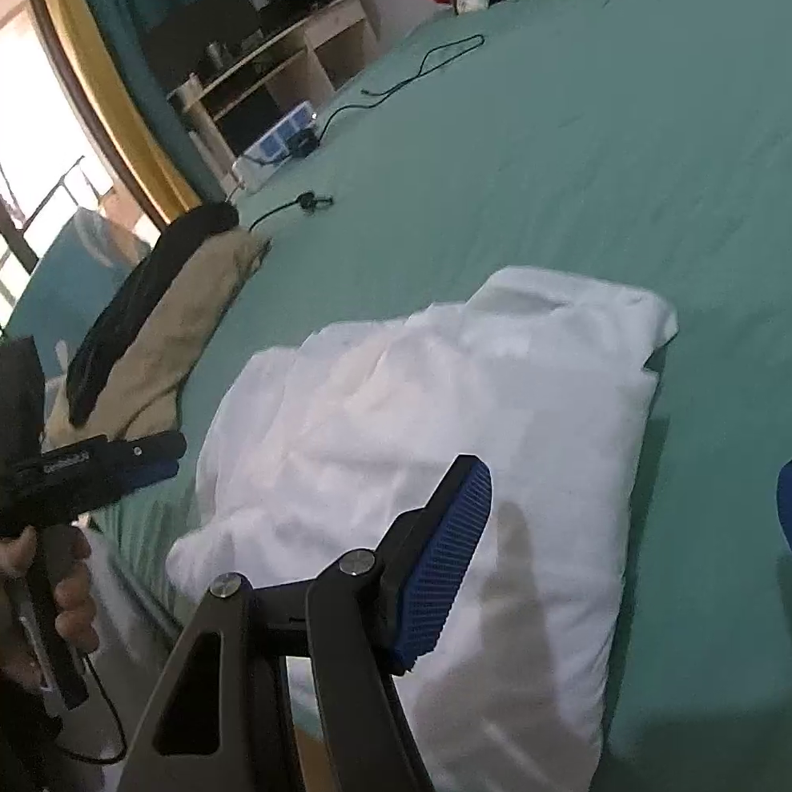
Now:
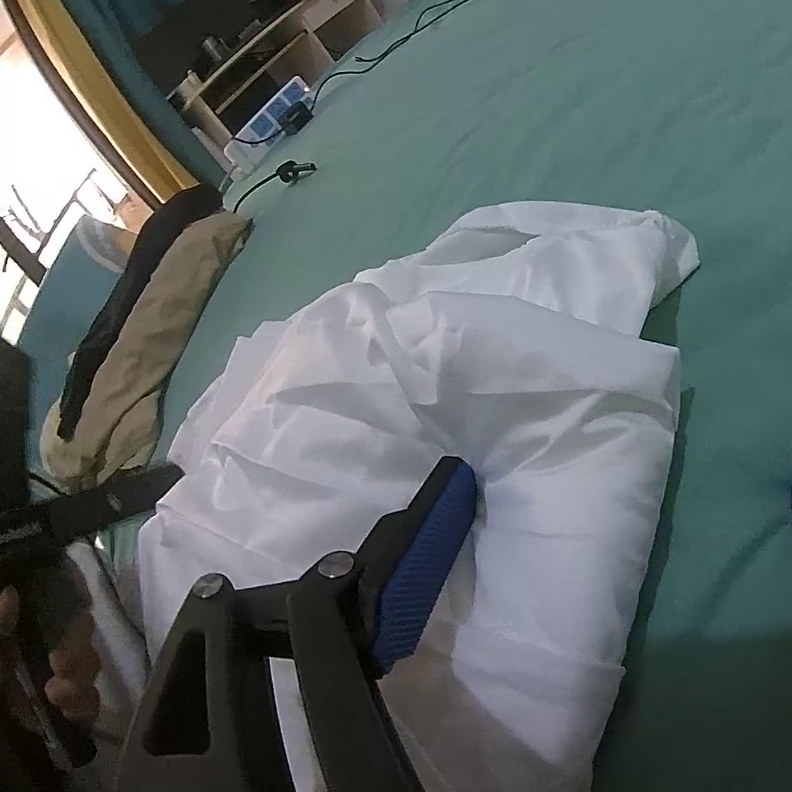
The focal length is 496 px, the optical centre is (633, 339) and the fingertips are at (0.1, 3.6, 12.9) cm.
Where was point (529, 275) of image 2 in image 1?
[563, 332]
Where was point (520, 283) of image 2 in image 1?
[555, 337]
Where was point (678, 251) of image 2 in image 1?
[665, 321]
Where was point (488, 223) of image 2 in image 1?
[518, 285]
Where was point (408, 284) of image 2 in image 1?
[456, 327]
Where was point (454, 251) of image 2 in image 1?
[493, 305]
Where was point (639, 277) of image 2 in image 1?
[641, 337]
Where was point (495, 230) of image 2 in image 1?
[526, 293]
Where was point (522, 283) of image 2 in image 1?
[559, 333]
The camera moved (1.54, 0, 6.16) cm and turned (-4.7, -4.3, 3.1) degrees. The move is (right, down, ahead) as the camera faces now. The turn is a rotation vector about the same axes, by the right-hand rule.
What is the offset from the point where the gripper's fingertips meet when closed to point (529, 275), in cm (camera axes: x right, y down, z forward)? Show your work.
In image 1: (563, 332)
Lens distortion: small
With the camera's turn undone = (563, 332) rotated by (4.7, 4.3, -3.1) degrees = (599, 294)
Parallax in x = 599 - 529 = 70 px
Pixels from centre = 599 - 633 = -34 px
Depth = (focal length * move right - pixels from centre * move ahead) / parallax = (496 * 1.54 - (-34) * 6.16) / 70 = (763.84 - (-209.44)) / 70 = 973.28 / 70 = 13.9 cm
Right of the camera = (x - centre x) * depth / focal length = (529 - 633) * 13.9 / 496 = -2.9 cm
Down from the camera = (y - centre y) * depth / focal length = (275 - 339) * 13.9 / 496 = -1.8 cm
From the fingertips = (right, down, depth) - fingertips = (-2.9, -1.8, 13.9) - (0.1, 3.6, 12.9) = (-3.0, -5.4, 1.0) cm
Between the fingers? no
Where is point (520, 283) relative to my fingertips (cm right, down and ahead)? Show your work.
In image 1: (555, 337)
Lens distortion: small
With the camera's turn undone = (555, 337) rotated by (4.7, 4.3, -3.1) degrees = (591, 300)
Parallax in x = 591 - 520 = 71 px
Pixels from centre = 591 - 633 = -42 px
Depth = (focal length * move right - pixels from centre * move ahead) / parallax = (496 * 1.54 - (-42) * 6.16) / 71 = (763.84 - (-258.72)) / 71 = 1022.56 / 71 = 14.4 cm
Right of the camera = (x - centre x) * depth / focal length = (520 - 633) * 14.4 / 496 = -3.3 cm
Down from the camera = (y - centre y) * depth / focal length = (283 - 339) * 14.4 / 496 = -1.6 cm
From the fingertips = (right, down, depth) - fingertips = (-3.3, -1.6, 14.4) - (0.1, 3.6, 12.9) = (-3.4, -5.2, 1.5) cm
Between the fingers? no
